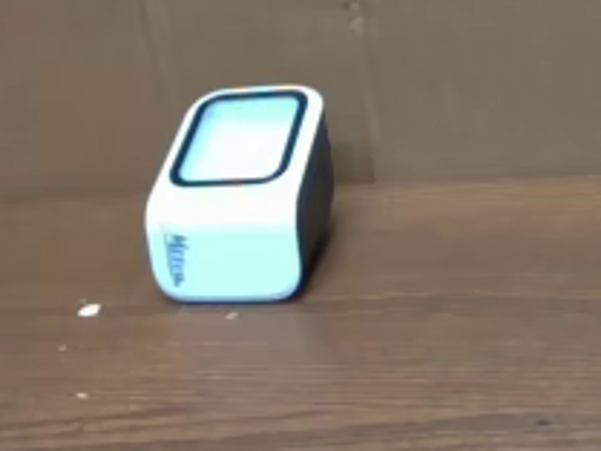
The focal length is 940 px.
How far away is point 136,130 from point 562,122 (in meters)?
0.312

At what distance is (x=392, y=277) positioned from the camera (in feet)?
1.761

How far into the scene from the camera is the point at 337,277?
548 millimetres

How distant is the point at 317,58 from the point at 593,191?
0.678 ft

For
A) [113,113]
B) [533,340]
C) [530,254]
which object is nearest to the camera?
[533,340]

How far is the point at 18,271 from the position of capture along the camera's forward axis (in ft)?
2.071

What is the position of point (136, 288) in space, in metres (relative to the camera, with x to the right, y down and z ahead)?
(-0.097, 0.038, 0.579)

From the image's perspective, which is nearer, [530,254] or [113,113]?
[530,254]

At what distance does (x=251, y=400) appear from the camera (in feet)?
1.486

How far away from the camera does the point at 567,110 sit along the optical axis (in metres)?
0.600

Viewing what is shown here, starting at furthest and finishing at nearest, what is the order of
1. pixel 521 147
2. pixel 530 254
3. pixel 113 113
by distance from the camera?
pixel 113 113, pixel 521 147, pixel 530 254

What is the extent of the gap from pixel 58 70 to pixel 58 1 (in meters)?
0.052

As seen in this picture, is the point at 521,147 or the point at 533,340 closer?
the point at 533,340

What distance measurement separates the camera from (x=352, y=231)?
1.974ft

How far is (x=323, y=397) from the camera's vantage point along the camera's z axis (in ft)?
1.457

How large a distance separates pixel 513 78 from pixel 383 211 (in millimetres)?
122

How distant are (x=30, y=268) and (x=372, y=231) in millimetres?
227

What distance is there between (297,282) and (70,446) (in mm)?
148

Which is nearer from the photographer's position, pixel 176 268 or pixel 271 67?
pixel 176 268

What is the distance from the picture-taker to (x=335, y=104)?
0.651 metres

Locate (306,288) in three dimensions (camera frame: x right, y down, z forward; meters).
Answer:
(0.005, 0.036, 0.541)

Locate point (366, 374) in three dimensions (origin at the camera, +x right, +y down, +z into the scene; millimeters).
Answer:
(33, 73, 455)

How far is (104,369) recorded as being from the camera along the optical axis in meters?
0.503
